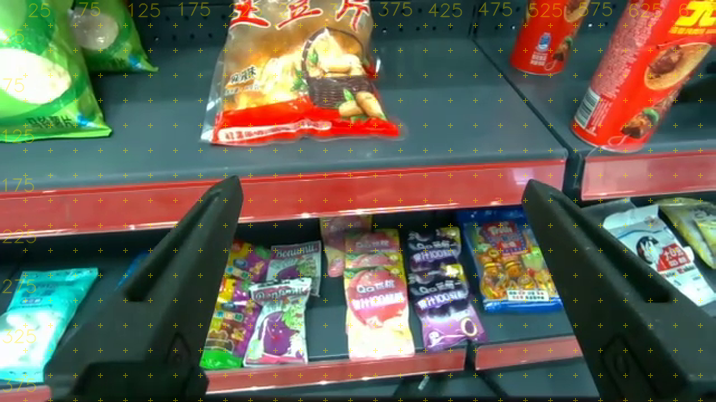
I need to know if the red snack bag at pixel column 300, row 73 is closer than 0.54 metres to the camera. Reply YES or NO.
YES.

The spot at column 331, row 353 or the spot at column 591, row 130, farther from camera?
The spot at column 331, row 353, I'd say.

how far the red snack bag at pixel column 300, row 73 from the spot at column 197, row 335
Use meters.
approx 0.288 metres

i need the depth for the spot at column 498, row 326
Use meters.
That's 0.645 metres.

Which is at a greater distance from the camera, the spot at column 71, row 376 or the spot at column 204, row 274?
Probably the spot at column 204, row 274.

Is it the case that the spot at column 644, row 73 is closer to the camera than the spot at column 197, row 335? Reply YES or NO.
NO.

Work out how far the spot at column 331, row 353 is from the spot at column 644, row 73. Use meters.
Close to 0.548 metres.

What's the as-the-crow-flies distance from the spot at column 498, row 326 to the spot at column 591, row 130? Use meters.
0.413 metres

